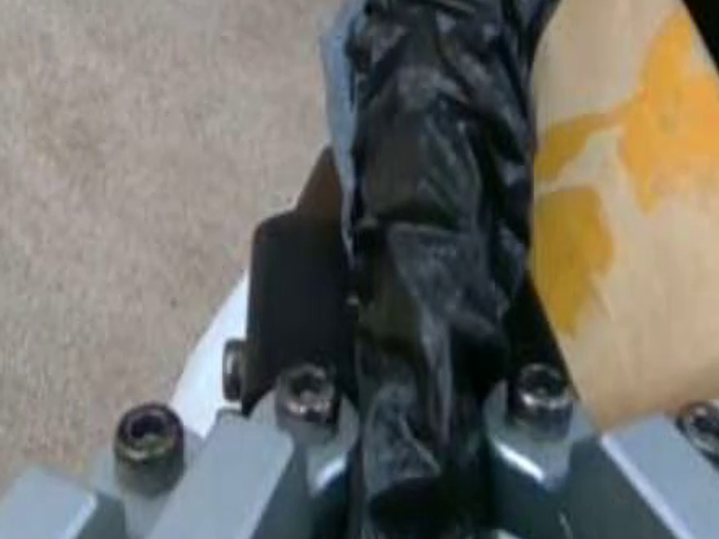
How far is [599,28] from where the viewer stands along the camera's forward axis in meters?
0.140

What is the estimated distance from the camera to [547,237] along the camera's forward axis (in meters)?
0.135

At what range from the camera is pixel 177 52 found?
68.5 centimetres

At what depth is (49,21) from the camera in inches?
24.58

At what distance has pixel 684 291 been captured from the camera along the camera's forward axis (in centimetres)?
14.6

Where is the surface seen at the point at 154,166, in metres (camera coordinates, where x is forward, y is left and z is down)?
(0.625, 0.166, -0.063)

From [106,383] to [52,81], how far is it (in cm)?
19.8

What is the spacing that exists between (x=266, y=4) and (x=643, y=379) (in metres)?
0.678

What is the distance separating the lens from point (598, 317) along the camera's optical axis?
0.138 metres

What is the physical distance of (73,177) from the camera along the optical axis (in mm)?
582

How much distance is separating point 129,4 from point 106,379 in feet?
0.901

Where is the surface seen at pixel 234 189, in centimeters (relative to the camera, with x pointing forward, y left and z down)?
(65.9, 10.7, -5.2)

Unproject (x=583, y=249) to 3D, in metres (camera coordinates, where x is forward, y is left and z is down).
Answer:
(0.136, -0.037, -0.003)

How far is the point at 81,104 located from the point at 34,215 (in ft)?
0.298

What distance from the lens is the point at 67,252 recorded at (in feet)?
1.824

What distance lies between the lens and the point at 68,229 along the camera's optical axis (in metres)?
0.563
